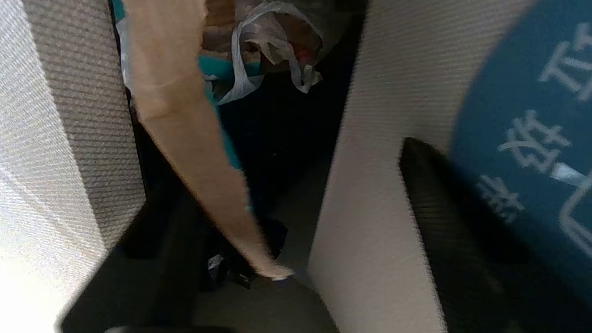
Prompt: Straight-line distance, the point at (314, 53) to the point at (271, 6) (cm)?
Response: 6.7 centimeters

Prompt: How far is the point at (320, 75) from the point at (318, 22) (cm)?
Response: 5.5 centimeters

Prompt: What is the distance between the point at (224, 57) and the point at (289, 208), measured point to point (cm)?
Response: 16.1 centimeters

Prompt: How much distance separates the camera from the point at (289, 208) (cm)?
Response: 36.3 centimeters

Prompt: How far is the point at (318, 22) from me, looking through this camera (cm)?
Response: 38.1 centimeters

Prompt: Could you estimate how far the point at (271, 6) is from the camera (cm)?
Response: 34.5 centimeters

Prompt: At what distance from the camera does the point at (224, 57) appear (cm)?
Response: 36.5 centimeters

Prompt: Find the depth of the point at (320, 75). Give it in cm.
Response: 40.6 centimeters

